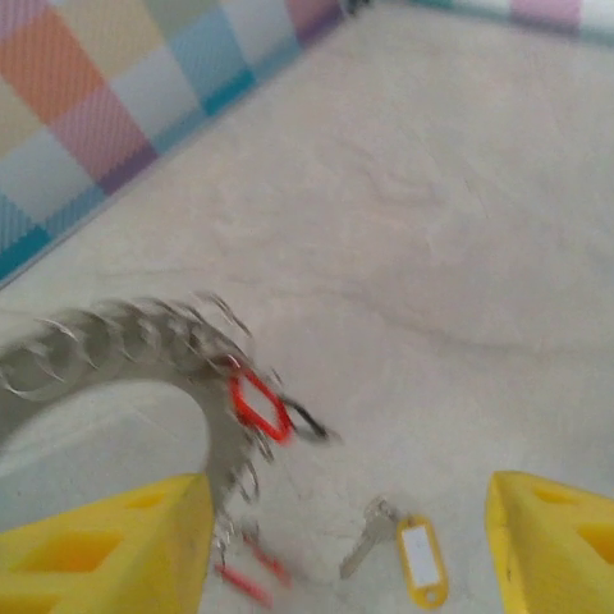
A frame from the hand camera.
Input: After the yellow tag @ (412, 553) and the red tag @ (259, 404) trade places, the yellow tag @ (412, 553) ends up on which side of where it started in the image, right or left?
Output: left
Input: If this photo were mirrored horizontally, would the yellow tag @ (412, 553) appear to the right or left of the red tag @ (259, 404)?
Output: left
Input: Suppose the gripper picks items starting from the bottom of the frame and working up. Which of the red tag @ (259, 404) or the yellow tag @ (412, 553) does it pick second?
Output: the red tag
Input: Moving your eyes upward from the bottom of the picture, which do you hit first: the red tag @ (259, 404) or the yellow tag @ (412, 553)?
Output: the yellow tag
